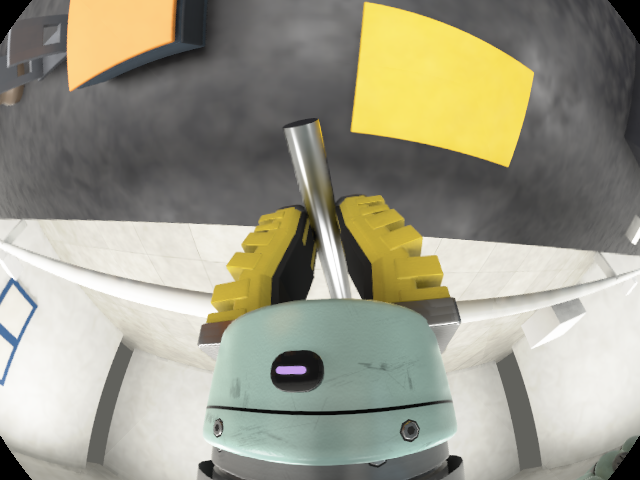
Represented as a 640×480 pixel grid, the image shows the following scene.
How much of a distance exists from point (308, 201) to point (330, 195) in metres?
0.011

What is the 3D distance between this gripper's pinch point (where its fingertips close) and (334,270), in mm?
28

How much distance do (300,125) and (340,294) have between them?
0.111 meters

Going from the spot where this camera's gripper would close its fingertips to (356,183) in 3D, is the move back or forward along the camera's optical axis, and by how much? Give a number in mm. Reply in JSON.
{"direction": "forward", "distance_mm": 131}

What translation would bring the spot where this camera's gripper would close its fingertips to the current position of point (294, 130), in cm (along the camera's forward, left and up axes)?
(-3.5, 1.3, 4.2)

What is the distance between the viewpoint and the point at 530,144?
0.191m

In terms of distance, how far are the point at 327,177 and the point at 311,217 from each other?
0.074ft

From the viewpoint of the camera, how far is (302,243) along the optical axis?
0.101 meters

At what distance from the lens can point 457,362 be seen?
11.512ft

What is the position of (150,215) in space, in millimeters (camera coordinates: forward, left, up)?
(276, 258, 37)

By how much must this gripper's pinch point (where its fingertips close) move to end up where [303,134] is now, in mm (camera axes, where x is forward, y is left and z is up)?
(-34, 10, 40)

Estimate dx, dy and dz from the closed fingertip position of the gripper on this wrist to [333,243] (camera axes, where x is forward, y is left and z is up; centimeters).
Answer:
(0.5, -0.4, -0.4)

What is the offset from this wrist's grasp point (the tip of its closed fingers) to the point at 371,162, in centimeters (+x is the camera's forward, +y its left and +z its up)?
(11.4, -5.3, 8.2)

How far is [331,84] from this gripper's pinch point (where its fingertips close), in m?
0.158

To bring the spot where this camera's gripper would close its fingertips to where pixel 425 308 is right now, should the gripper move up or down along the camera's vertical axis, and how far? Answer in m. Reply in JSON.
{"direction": "down", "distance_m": 0.020}

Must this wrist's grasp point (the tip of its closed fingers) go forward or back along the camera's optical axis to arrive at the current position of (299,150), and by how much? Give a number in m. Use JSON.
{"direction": "back", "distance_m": 0.029}

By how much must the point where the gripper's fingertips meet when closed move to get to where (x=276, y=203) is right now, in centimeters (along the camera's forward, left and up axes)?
(14.9, 5.5, 4.2)

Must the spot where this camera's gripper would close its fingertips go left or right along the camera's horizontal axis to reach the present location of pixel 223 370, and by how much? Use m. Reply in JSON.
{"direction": "left", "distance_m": 0.024}

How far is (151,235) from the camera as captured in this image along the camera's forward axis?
1.464m

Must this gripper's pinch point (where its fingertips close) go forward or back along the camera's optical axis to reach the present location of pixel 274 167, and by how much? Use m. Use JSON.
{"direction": "forward", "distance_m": 0.119}
